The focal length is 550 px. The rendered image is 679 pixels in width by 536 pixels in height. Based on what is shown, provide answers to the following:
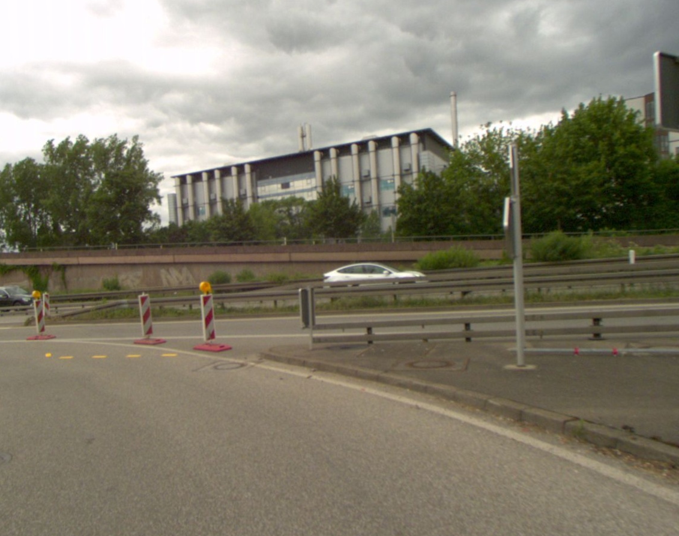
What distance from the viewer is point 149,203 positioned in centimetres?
5814

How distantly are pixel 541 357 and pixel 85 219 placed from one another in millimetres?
63444

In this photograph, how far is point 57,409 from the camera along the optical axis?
7.56m

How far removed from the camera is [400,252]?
129 ft

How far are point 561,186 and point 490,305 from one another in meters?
32.6

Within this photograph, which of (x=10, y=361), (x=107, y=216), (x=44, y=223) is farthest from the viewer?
(x=44, y=223)

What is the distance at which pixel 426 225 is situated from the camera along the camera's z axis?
5091 centimetres

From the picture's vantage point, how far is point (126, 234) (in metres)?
55.7

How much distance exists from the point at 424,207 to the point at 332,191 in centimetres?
878

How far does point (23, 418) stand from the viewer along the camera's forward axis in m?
7.09

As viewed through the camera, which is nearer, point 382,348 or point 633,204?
point 382,348

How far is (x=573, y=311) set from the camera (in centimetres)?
1555

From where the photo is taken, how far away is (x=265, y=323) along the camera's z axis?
656 inches

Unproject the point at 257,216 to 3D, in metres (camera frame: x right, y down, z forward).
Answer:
(-10.20, -5.96, 63.83)

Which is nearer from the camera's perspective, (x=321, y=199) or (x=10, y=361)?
(x=10, y=361)

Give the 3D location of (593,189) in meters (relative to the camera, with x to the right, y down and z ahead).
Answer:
(18.39, -5.76, 46.11)

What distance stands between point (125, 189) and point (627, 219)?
47.9 meters

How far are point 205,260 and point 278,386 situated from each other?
118 ft

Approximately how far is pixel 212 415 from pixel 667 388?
524 centimetres

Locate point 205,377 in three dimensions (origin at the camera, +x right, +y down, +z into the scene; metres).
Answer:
(-2.42, 1.93, 9.29)

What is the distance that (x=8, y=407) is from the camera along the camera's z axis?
7.82 m

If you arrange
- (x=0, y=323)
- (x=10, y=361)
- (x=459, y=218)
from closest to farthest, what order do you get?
(x=10, y=361) → (x=0, y=323) → (x=459, y=218)

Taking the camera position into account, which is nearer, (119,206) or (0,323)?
(0,323)
